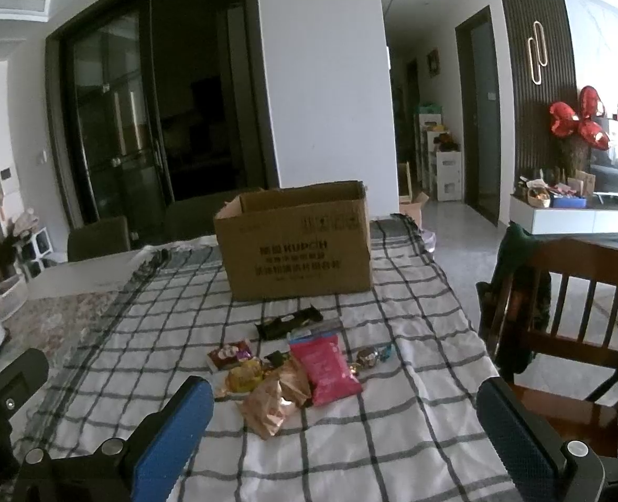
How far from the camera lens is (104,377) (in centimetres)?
38.4

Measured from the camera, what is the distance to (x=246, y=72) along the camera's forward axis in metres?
1.52

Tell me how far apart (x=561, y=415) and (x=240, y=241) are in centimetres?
63.1

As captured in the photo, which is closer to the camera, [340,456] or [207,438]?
[340,456]

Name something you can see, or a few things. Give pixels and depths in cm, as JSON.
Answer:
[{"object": "snacks", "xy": [288, 367], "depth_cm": 32.3}, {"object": "chair", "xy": [597, 336], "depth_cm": 111.8}]

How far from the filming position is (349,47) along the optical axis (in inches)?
52.69

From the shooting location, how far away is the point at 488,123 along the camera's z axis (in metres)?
2.64

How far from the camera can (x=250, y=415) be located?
0.29 m

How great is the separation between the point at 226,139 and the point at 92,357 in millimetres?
1555

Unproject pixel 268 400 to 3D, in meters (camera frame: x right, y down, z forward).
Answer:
(-0.042, 0.143, 0.288)

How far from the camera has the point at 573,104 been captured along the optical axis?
179.6 cm

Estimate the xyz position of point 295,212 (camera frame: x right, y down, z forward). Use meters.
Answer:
(-0.019, -0.055, 0.457)

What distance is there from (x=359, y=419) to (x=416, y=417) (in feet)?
0.18

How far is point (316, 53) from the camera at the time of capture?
4.468 ft

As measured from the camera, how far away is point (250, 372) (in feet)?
1.12

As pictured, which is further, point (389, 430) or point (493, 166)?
point (493, 166)

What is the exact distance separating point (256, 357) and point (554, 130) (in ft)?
8.83

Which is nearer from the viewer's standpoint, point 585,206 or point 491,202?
point 585,206
